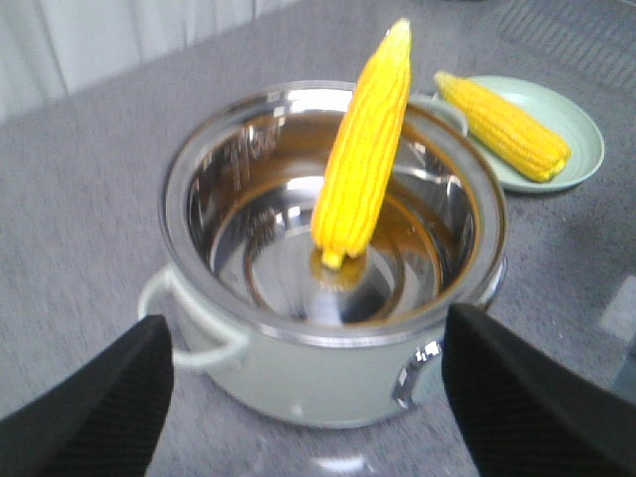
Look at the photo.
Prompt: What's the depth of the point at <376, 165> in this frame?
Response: The depth is 36.6 centimetres.

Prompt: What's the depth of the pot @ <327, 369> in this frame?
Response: The depth is 28.8 centimetres.

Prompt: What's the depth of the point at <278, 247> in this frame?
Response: The depth is 45.2 centimetres.

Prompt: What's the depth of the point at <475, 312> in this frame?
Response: The depth is 12.0 centimetres.

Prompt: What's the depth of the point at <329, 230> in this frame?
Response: The depth is 38.6 centimetres.

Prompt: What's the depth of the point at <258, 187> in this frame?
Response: The depth is 42.6 centimetres.

